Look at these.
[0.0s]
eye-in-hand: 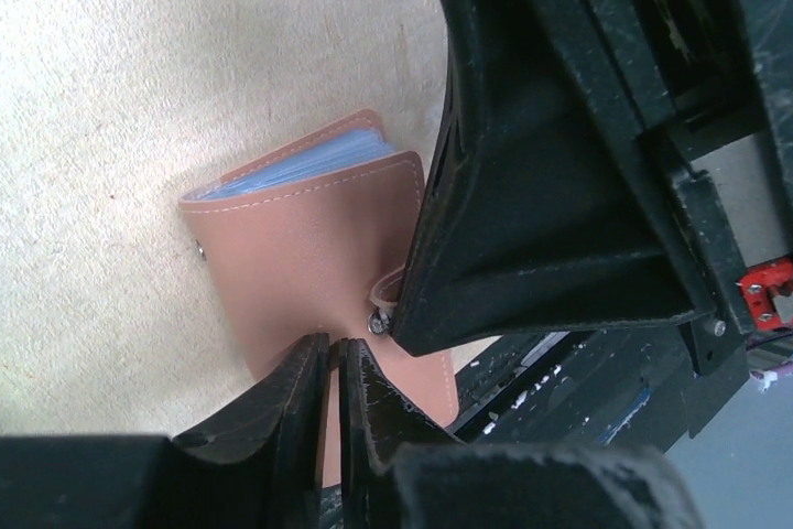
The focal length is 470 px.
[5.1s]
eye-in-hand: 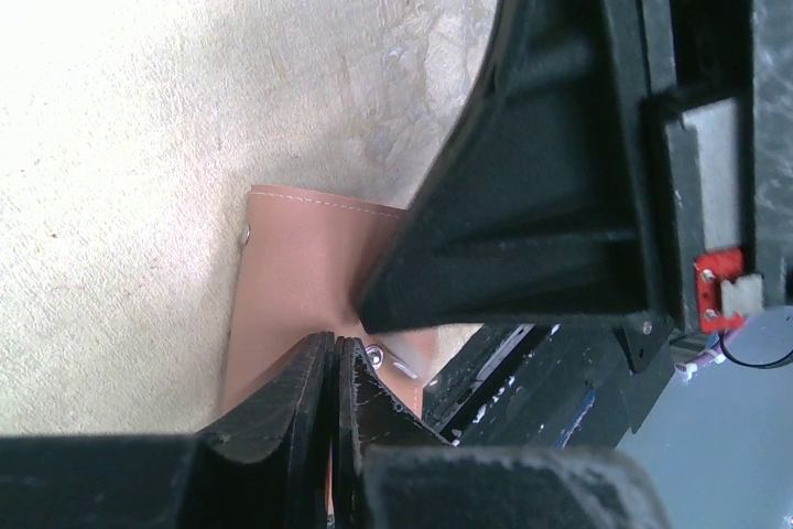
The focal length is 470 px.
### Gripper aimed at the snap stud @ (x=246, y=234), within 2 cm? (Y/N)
N

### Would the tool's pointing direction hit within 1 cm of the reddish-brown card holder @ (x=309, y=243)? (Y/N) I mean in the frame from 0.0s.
N

